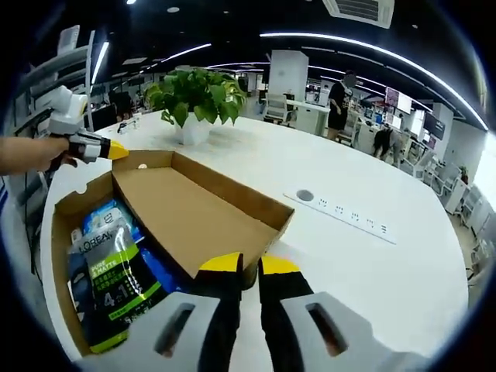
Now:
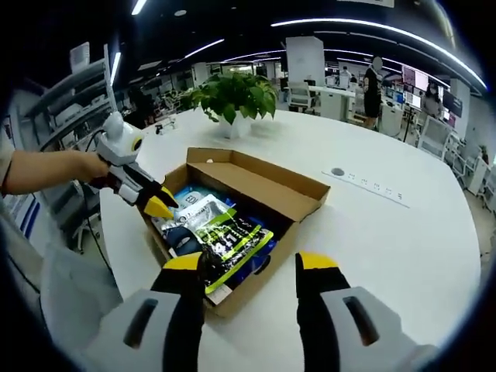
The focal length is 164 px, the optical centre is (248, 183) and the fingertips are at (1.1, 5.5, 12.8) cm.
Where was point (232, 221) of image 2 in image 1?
[128, 266]
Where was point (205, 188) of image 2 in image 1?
[125, 207]
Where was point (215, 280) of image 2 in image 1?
[103, 340]
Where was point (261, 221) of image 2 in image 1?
[169, 272]
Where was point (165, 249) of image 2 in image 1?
[65, 280]
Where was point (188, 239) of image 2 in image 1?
[83, 275]
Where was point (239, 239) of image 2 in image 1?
[130, 296]
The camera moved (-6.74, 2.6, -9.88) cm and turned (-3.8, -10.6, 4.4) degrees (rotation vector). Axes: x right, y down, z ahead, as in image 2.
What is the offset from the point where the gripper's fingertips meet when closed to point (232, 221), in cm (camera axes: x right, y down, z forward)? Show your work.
In image 1: (128, 266)
Lens distortion: too large to triangulate
Depth ~ 24.4 cm
Right of the camera ~ -2.4 cm
Down from the camera ~ 5.9 cm
From the fingertips = (right, down, depth) - fingertips = (-2.4, 5.9, 24.4) - (1.1, 5.5, 12.8) = (-3.5, 0.4, 11.6) cm
Between the fingers? no
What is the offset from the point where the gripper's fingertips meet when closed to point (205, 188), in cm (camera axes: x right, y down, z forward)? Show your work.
In image 1: (125, 207)
Lens distortion: too large to triangulate
Depth ~ 34.9 cm
Right of the camera ~ -9.3 cm
Down from the camera ~ 1.2 cm
From the fingertips = (right, down, depth) - fingertips = (-9.3, 1.2, 34.9) - (1.1, 5.5, 12.8) = (-10.4, -4.3, 22.1) cm
Between the fingers? no
